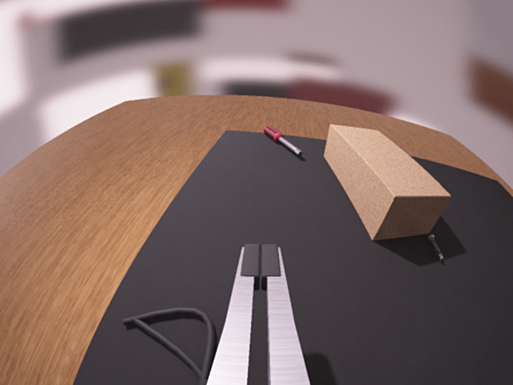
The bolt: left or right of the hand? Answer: Right.
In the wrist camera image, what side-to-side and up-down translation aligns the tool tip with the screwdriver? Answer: Right: 3.1 cm and up: 5.3 cm.
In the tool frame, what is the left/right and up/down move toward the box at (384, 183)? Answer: Right: 11.3 cm and up: 2.2 cm.
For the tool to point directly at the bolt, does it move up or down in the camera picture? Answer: Down.
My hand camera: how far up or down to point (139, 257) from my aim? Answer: Down: 4.1 cm.
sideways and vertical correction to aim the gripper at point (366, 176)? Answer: Right: 11.1 cm and up: 2.2 cm.
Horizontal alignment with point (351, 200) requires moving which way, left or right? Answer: Right.
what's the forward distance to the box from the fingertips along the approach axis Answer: Approximately 7.2 cm.
